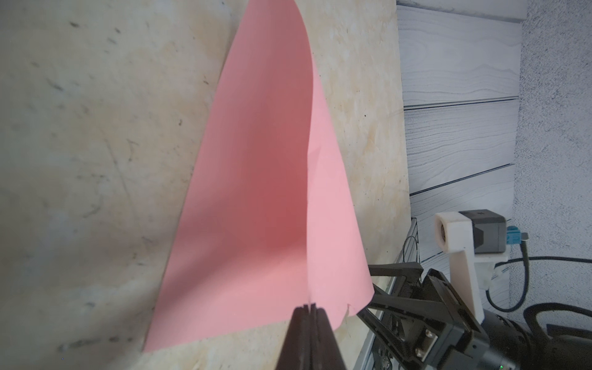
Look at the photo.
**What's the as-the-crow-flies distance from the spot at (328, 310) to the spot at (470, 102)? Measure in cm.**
55.4 cm

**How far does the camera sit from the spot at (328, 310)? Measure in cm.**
14.5 cm

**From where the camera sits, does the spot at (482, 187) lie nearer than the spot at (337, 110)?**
no

